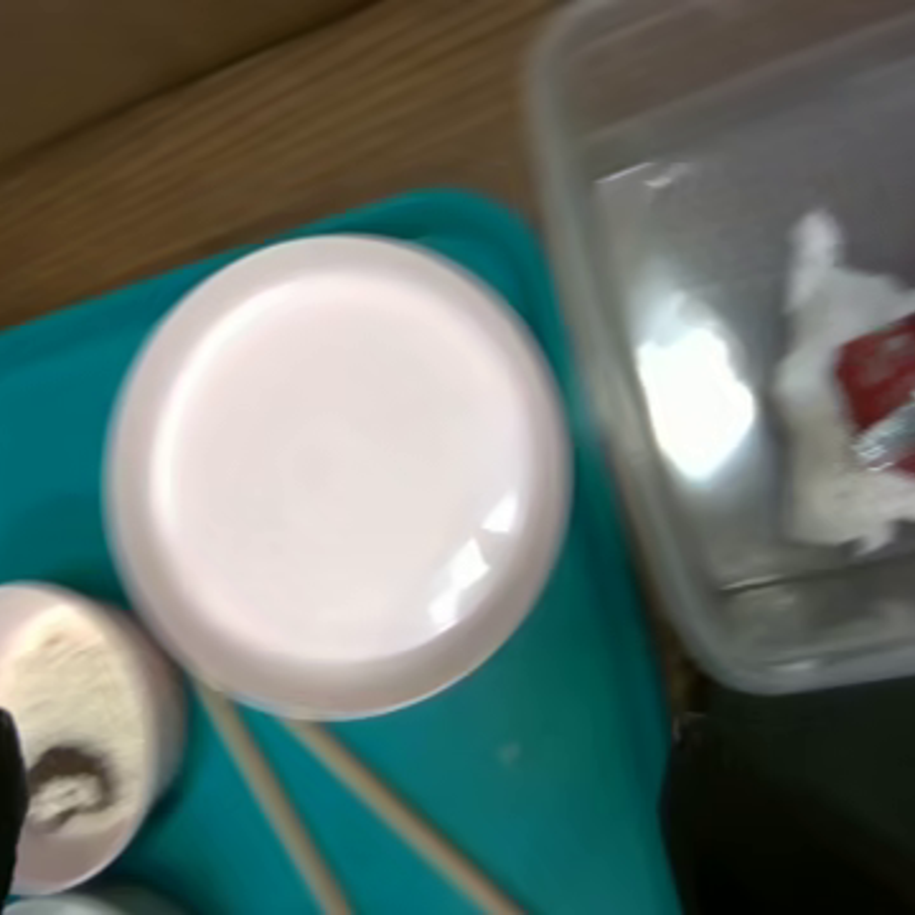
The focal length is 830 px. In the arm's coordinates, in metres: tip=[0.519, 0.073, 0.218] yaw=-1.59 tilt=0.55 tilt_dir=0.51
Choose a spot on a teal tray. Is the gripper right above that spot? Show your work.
Teal tray: at (524, 758)
Going straight down, the gripper lands at: (514, 574)
Offset right in the picture ≈ 0.003 m
Offset up in the picture ≈ -0.070 m
Picture right, in the arm's axes = (cos(yaw), sin(yaw)) = (cos(-1.59), sin(-1.59)) = (-0.019, -1.000)
Picture up, in the arm's axes = (-sin(yaw), cos(yaw)) = (1.000, -0.019)
Move = offset right * picture right + offset up * picture up = 0.003 * (-0.019, -1.000) + (-0.070) * (1.000, -0.019) = (-0.070, -0.002) m
Target = tip + move = (0.519, 0.073) + (-0.070, -0.002) = (0.449, 0.071) m
Length of the move = sqrt((-0.070)^2 + (-0.002)^2) = 0.070 m
Lined up (within 0.02 m)? 0.070 >= 0.02, so no
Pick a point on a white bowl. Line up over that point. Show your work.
White bowl: at (336, 468)
Going straight down, the gripper lands at: (514, 574)
Offset right in the picture ≈ -0.072 m
Offset up in the picture ≈ 0.038 m
Picture right, in the arm's axes = (cos(yaw), sin(yaw)) = (cos(-1.59), sin(-1.59)) = (-0.019, -1.000)
Picture up, in the arm's axes = (-sin(yaw), cos(yaw)) = (1.000, -0.019)
Move = offset right * picture right + offset up * picture up = -0.072 * (-0.019, -1.000) + 0.038 * (1.000, -0.019) = (0.039, 0.071) m
Target = tip + move = (0.519, 0.073) + (0.039, 0.071) = (0.558, 0.144) m
Length of the move = sqrt(0.039^2 + 0.071^2) = 0.081 m
Lined up before moving (within 0.02 m)? 0.081 >= 0.02, so no
